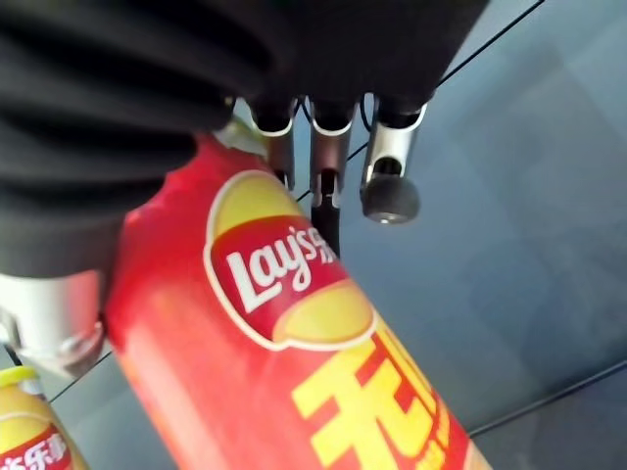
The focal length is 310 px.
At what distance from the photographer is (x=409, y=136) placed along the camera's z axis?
11.1 centimetres

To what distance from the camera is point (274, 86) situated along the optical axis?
7.3cm

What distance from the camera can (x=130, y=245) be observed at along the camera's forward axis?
0.235ft

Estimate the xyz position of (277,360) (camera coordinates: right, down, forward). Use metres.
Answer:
(-0.004, 0.024, 0.066)

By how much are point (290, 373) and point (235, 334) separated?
1.4 cm

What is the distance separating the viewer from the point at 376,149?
0.385 feet

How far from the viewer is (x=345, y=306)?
7.6cm

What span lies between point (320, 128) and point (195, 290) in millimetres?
80

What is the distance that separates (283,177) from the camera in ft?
0.437

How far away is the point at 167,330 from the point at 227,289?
0.016m

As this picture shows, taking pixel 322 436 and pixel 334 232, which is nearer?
pixel 322 436

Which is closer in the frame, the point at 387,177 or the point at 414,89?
the point at 414,89

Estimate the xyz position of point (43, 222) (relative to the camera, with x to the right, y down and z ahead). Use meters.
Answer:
(-0.039, -0.004, 0.048)

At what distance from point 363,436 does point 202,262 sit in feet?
0.162

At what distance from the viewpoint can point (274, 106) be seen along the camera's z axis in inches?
4.12

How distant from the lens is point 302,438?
0.198 feet

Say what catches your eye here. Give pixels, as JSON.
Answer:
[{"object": "red can", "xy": [295, 343]}]
